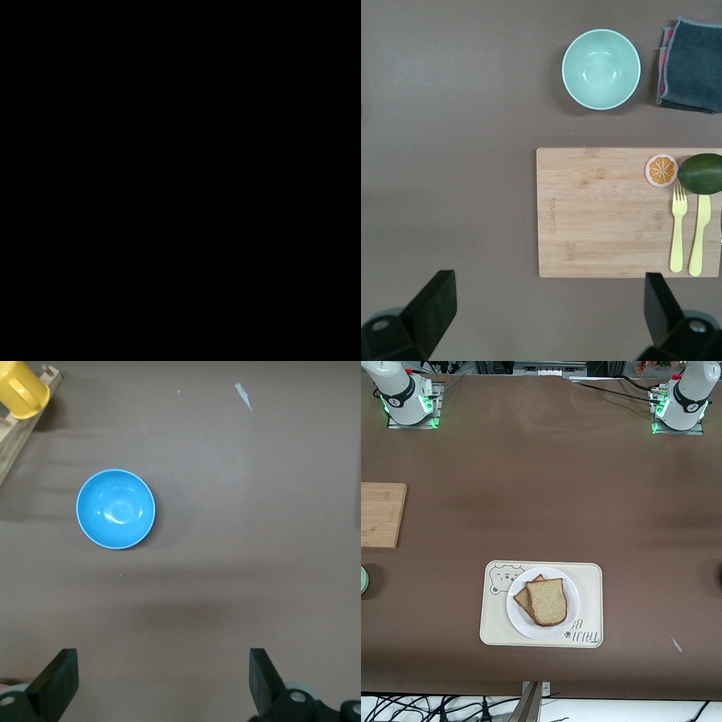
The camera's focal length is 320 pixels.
- Along the approach direction, how far is the cutting board @ (597, 211) past the fingertips?
- About 15.6 inches, forward only.
- Is it a move to the right to line the TCP up with the cutting board @ (597, 211)?
- yes
